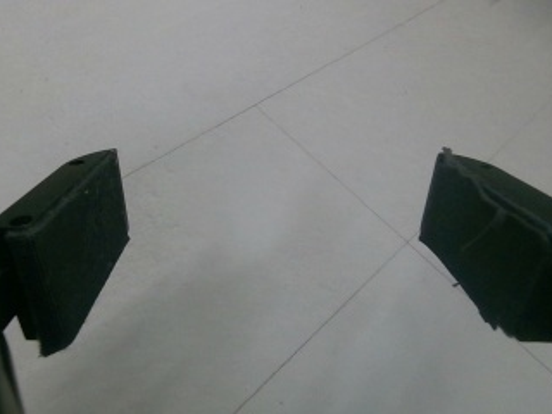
Question: I'm trying to tell which is farther from the camera, point (545, 138) or point (149, 302).
Answer: point (545, 138)

Question: I'm trying to tell which is farther from the camera, point (257, 61) or point (306, 373).
Answer: point (257, 61)

Question: I'm trying to tell which is farther from the camera, point (73, 199) or point (409, 168).
Answer: point (409, 168)

Question: the depth at point (390, 142)? Roughly is fine. Spell it out.
Answer: one hundred eighty millimetres

Question: Could you tell me how far apart point (390, 142) and point (306, 373) really are? Roughly is fine. Spell it out.
Answer: one hundred twelve millimetres

Question: Tell me the distance between point (257, 61) and point (409, 168). Roughly is fine. Spell it out.
Answer: ninety-four millimetres

